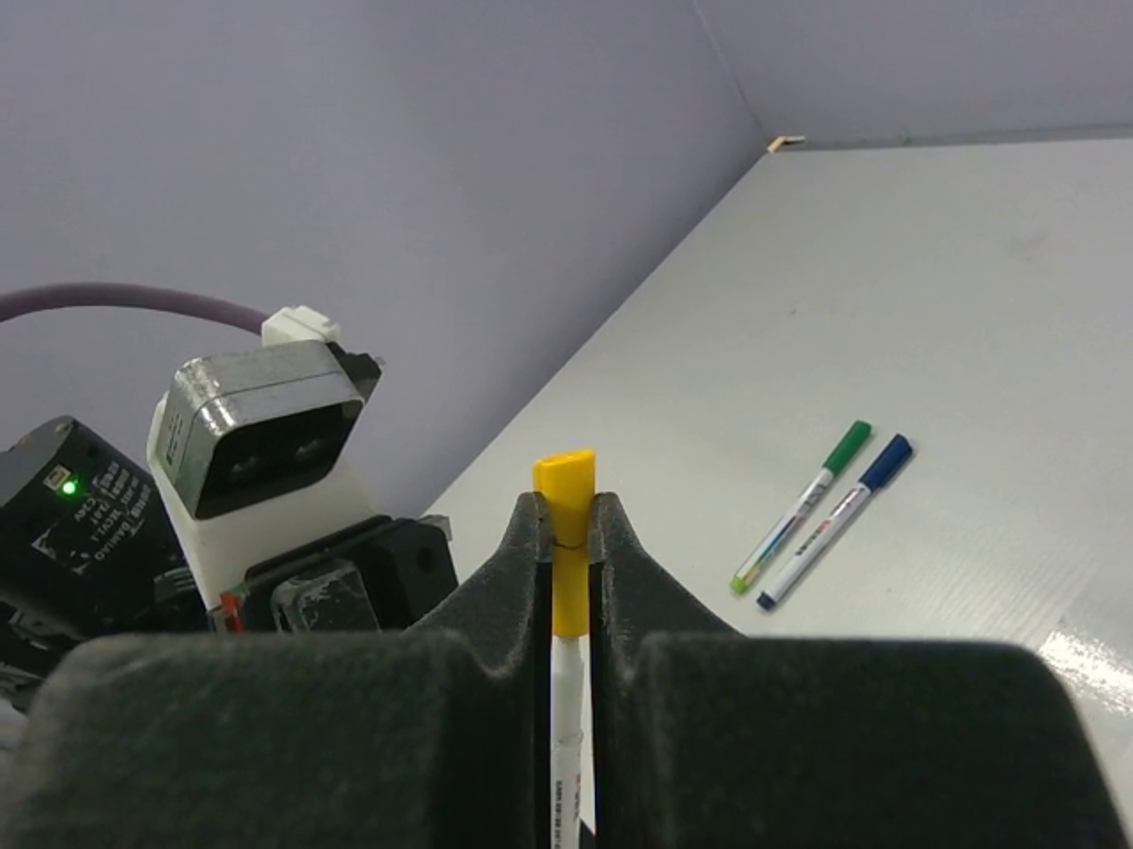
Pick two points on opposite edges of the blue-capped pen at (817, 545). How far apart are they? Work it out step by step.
Physical size ≈ 13.9 cm
Edge pixels: (763, 609), (907, 441)
Size in the image = √((907 − 763)² + (609 − 441)²) = 221 px
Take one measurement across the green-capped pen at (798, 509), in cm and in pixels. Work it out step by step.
Physical size ≈ 14.5 cm
Edge pixels: (733, 592), (867, 423)
Size in the image = √((867 − 733)² + (592 − 423)²) = 216 px
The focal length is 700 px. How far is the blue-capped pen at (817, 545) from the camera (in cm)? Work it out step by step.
Distance from the camera = focal length × physical size / size in the image = 700 × 13.9 / 221 = 44.0 cm
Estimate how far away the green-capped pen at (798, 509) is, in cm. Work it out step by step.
Distance from the camera = focal length × physical size / size in the image = 700 × 14.5 / 216 = 47.0 cm
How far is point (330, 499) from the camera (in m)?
0.207
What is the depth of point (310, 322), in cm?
20.9
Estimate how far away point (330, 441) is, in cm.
18.9
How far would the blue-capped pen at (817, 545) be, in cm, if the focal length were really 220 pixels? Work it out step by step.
Distance from the camera = focal length × physical size / size in the image = 220 × 13.9 / 221 = 13.8 cm
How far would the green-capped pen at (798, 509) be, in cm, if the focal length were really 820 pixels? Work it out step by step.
Distance from the camera = focal length × physical size / size in the image = 820 × 14.5 / 216 = 55.0 cm
